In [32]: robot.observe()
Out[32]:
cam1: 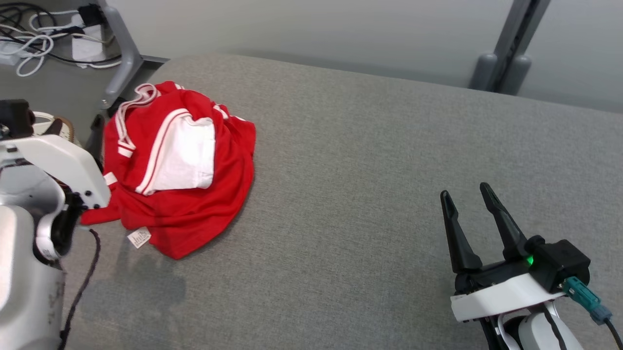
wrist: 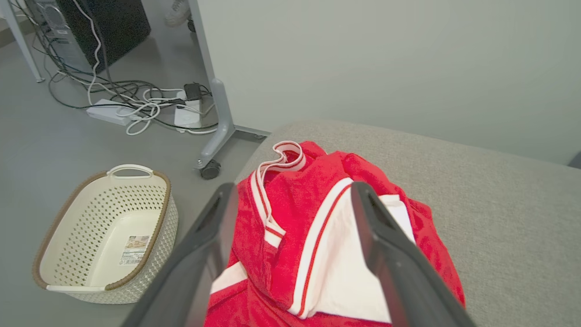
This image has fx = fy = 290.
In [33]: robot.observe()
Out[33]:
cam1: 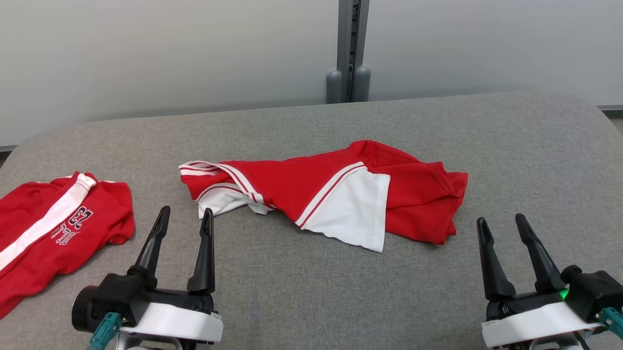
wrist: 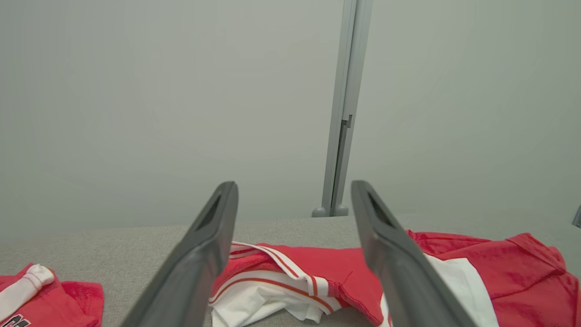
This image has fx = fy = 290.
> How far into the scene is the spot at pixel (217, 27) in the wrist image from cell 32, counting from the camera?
I'd estimate 27.1 inches.
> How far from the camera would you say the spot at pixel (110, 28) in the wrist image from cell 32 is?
Around 52.6 inches.
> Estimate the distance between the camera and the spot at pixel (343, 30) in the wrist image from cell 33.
Estimated at 24.8 inches.
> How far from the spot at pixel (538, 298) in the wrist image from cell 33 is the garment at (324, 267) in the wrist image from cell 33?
~8.9 inches
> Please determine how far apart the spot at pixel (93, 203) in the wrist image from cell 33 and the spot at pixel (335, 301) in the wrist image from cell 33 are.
roughly 23.8 inches
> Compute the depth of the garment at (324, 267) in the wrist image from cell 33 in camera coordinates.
11.7 inches, roughly.
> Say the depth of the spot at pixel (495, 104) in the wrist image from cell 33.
About 30.1 inches from the camera.
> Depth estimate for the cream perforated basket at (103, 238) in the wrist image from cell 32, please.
About 28.0 inches from the camera.
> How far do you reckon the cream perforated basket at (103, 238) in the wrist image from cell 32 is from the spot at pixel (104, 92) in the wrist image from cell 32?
approx 29.4 inches
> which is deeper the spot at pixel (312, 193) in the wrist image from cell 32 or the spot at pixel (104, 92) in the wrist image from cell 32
The spot at pixel (104, 92) in the wrist image from cell 32 is further.
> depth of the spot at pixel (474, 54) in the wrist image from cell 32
About 20.9 inches.
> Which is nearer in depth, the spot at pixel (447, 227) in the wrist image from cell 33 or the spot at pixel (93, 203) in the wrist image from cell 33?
Looks like the spot at pixel (447, 227) in the wrist image from cell 33.
